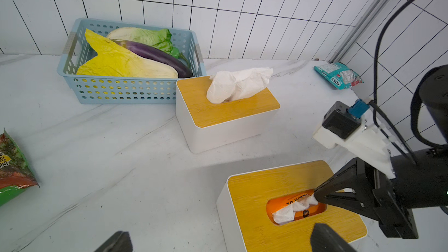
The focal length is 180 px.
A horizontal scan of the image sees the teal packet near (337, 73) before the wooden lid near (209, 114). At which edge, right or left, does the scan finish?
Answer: left
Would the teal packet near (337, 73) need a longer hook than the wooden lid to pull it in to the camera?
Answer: yes
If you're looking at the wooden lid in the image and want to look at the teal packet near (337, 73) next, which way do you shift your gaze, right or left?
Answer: right
